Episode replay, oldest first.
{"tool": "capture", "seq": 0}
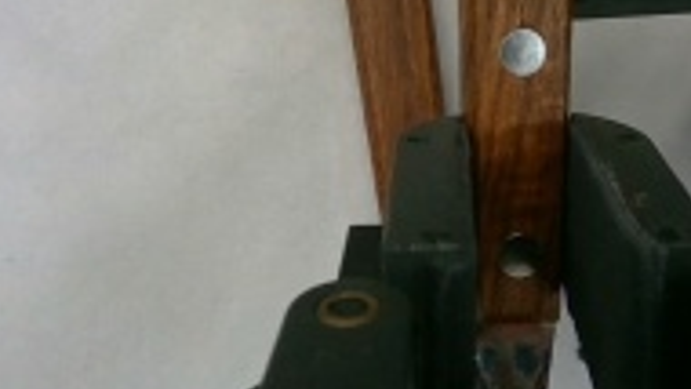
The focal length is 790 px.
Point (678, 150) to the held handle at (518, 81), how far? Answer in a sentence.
Measured point to point, point (678, 150) and the held handle at (518, 81) are 0.083 m apart.
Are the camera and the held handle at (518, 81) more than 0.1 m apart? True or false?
false
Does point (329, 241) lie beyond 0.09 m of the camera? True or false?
true
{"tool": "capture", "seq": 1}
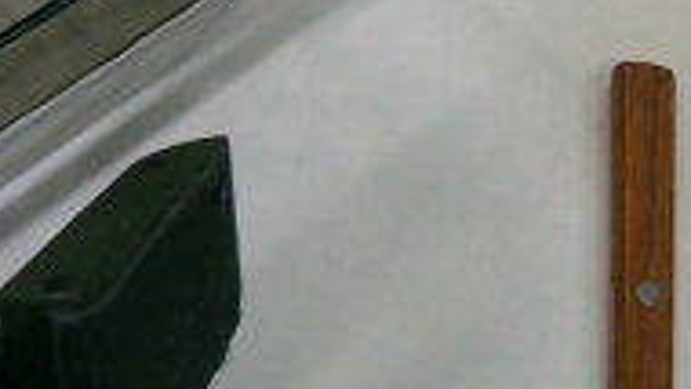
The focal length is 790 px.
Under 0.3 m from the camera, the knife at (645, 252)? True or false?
true
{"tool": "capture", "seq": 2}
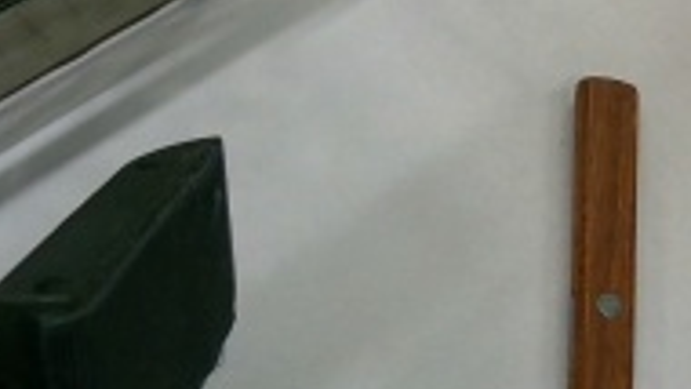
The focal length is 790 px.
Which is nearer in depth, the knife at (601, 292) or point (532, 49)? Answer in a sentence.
Depth-wise, of the knife at (601, 292) and point (532, 49), the nearer is the knife at (601, 292).
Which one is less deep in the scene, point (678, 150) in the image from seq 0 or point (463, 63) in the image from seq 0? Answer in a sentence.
Of the two, point (678, 150) in the image from seq 0 and point (463, 63) in the image from seq 0, the one nearest the camera is point (463, 63) in the image from seq 0.
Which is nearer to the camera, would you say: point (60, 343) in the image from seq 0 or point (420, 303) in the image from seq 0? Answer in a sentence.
Of point (60, 343) in the image from seq 0 and point (420, 303) in the image from seq 0, the camera is closer to point (420, 303) in the image from seq 0.
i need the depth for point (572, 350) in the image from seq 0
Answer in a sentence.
In camera coordinates, point (572, 350) in the image from seq 0 has a depth of 0.148 m.
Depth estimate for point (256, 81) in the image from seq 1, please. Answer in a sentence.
From where the picture was taken, point (256, 81) in the image from seq 1 is about 0.206 m away.
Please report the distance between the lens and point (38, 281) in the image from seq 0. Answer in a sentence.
By my estimate, point (38, 281) in the image from seq 0 is 0.154 m from the camera.
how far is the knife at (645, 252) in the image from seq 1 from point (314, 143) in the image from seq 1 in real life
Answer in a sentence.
Measured point to point, point (314, 143) in the image from seq 1 and the knife at (645, 252) in the image from seq 1 are 0.085 m apart.
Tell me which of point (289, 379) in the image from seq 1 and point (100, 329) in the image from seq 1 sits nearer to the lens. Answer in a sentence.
Between point (289, 379) in the image from seq 1 and point (100, 329) in the image from seq 1, the one closer to the camera is point (100, 329) in the image from seq 1.
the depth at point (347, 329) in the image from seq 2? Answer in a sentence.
Point (347, 329) in the image from seq 2 has a depth from the camera of 0.182 m.
